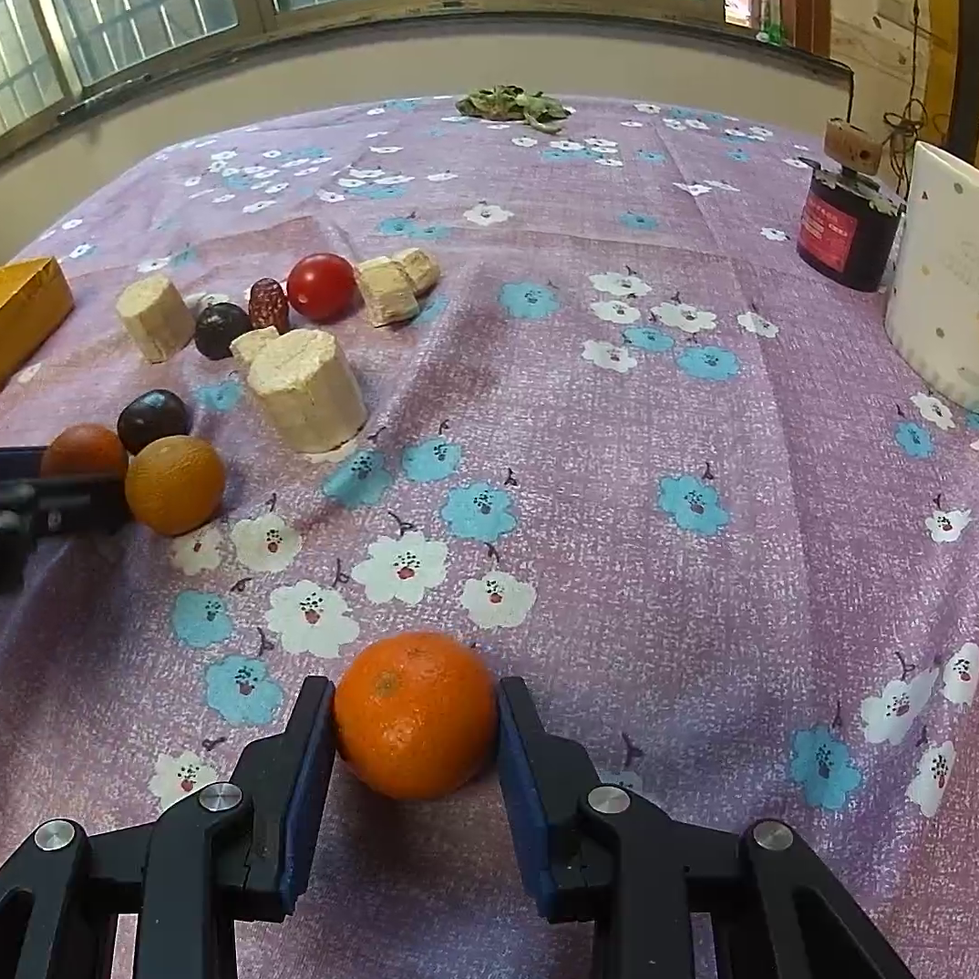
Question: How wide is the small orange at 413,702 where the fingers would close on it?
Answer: Approximately 3 cm

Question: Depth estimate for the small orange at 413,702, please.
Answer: Approximately 10 cm

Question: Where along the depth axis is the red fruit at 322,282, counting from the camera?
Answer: Approximately 21 cm

